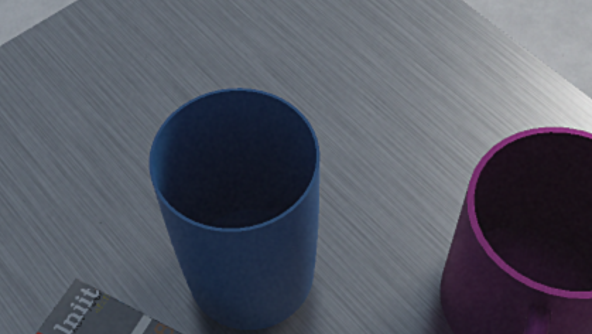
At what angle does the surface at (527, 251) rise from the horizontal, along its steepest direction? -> 0°.
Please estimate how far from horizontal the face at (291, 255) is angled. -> 89°.
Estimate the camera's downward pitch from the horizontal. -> 57°.
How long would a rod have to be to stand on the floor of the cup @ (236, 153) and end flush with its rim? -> 10 centimetres.
